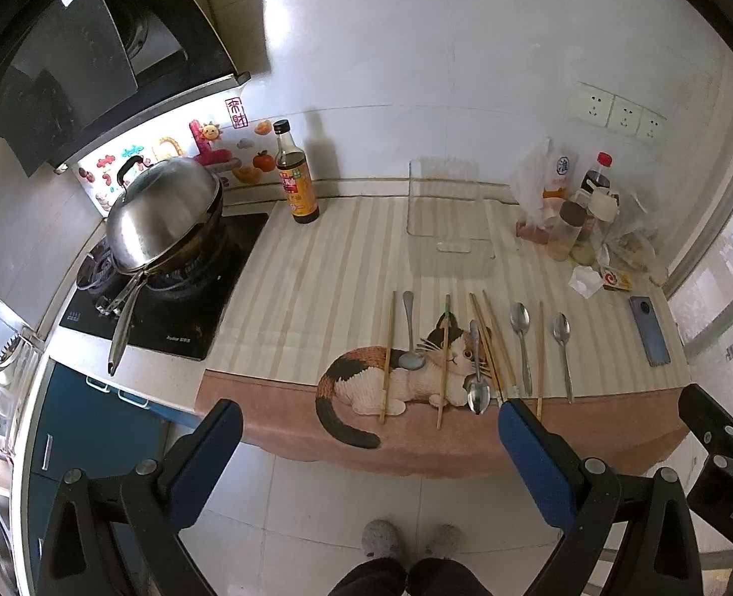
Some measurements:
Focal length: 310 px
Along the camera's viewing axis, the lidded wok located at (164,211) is 45.6 cm out.
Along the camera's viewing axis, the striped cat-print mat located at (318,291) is 55.2 cm out.
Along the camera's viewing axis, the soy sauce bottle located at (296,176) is 57.3 cm out.
